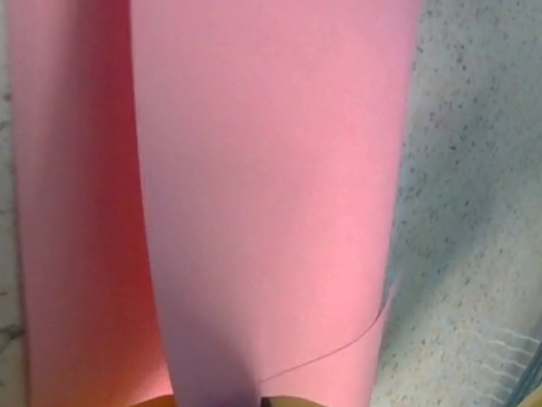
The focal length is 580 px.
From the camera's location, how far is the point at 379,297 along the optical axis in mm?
178

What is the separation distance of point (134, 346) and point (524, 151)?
0.836ft

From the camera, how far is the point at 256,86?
0.344 feet

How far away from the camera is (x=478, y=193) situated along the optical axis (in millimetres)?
246

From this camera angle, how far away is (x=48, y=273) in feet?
0.254

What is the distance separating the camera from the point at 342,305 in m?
0.155

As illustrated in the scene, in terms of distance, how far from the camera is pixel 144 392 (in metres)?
0.099

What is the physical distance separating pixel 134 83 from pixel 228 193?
29 mm

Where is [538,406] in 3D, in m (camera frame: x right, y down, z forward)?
(0.066, 0.051, 0.149)

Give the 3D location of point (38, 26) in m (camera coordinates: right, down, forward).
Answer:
(-0.028, -0.022, 0.069)

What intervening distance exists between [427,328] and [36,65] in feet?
0.638

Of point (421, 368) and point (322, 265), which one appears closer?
point (322, 265)

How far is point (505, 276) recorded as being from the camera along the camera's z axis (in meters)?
0.328

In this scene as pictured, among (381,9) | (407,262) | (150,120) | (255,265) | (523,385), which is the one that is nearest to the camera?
(150,120)

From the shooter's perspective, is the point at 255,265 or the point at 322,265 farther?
the point at 322,265

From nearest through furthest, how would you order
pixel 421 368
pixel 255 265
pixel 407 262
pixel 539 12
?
pixel 255 265 < pixel 407 262 < pixel 421 368 < pixel 539 12

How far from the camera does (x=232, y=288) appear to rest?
11.0cm

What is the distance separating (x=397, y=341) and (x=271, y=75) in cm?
12.8

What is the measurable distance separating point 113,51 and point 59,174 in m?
0.018

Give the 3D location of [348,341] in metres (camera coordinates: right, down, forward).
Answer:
(0.021, 0.039, 0.164)

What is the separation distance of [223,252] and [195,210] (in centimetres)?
1.2

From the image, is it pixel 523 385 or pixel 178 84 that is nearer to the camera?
pixel 178 84

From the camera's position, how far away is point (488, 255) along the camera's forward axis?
0.285 m
